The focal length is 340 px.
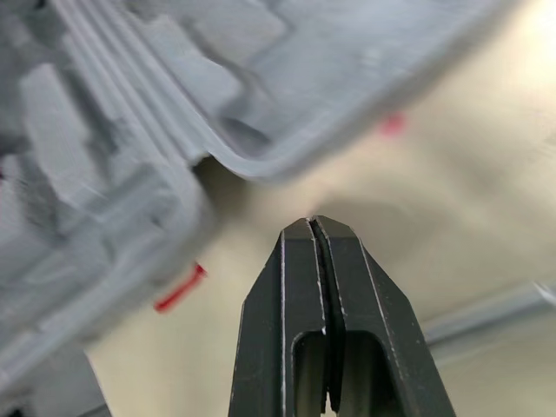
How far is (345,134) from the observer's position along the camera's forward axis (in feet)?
0.332

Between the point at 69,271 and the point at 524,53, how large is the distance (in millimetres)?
159

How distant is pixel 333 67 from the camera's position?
0.377 feet

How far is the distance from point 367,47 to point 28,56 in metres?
0.155

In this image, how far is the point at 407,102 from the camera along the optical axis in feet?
0.349

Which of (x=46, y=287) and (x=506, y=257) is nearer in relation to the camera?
(x=506, y=257)

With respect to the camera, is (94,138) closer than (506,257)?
No

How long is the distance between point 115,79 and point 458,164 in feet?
0.394

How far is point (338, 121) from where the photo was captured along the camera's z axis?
9.6 centimetres

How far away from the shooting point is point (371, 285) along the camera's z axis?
65 mm

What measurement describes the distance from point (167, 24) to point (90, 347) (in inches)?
4.61

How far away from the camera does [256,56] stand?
12.4cm

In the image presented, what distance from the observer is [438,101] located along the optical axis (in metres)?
0.106

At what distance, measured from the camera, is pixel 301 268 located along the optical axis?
67 mm

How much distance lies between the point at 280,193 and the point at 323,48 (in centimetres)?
5.4

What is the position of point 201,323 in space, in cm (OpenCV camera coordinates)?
(-2.3, 3.4, 10.2)

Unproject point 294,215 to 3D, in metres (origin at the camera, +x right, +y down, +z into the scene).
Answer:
(0.005, 0.002, 0.105)

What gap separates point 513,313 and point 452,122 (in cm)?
5.6

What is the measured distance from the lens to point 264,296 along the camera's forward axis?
0.211ft

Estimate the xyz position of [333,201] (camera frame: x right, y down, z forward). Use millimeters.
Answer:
(16, -2, 105)
